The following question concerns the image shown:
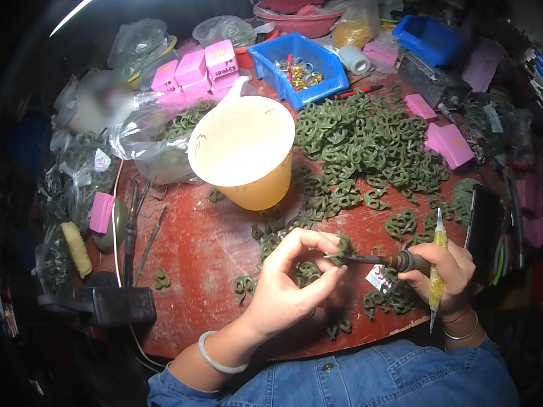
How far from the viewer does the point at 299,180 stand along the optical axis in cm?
30.5

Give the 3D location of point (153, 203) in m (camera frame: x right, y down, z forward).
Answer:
(-0.217, -0.002, 0.338)

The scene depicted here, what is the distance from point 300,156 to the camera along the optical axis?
327 millimetres

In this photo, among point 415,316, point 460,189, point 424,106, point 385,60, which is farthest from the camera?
point 385,60

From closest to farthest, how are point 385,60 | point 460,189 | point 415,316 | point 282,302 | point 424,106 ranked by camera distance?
point 282,302 < point 415,316 < point 460,189 < point 424,106 < point 385,60

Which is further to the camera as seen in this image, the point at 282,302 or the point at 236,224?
the point at 236,224

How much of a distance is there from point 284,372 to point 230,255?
0.621ft

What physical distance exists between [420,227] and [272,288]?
24.7 centimetres

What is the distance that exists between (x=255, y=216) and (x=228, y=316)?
0.152 m

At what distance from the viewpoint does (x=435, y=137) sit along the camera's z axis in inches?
10.87

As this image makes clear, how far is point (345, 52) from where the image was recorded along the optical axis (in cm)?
35.1

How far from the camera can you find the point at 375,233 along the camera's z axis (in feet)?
0.893

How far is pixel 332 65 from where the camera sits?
0.318 m

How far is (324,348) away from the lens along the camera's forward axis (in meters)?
0.232

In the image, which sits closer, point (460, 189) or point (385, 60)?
point (460, 189)

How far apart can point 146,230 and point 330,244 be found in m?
0.309

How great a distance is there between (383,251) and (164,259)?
0.344 metres

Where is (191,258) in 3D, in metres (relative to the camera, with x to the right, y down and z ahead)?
(-0.125, 0.082, 0.297)

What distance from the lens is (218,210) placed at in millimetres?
315

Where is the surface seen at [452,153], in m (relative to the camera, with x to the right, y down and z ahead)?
(0.305, -0.094, 0.252)

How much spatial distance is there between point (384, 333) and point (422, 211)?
0.662 feet

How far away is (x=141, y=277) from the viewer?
0.298 m

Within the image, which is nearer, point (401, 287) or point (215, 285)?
point (401, 287)
